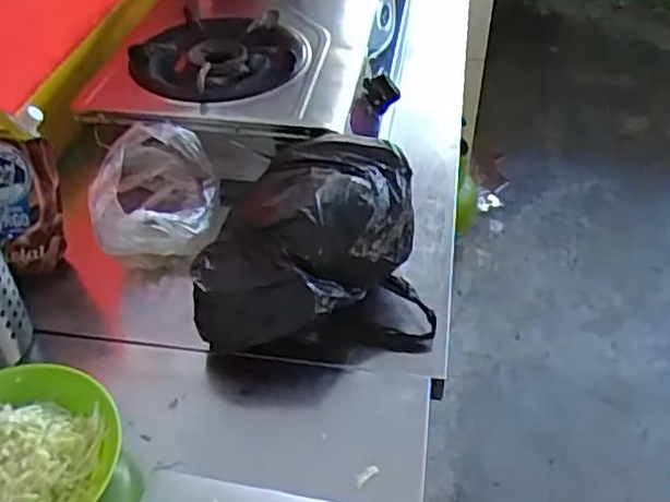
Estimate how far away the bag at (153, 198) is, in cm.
76.5
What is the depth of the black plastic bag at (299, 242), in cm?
72.5
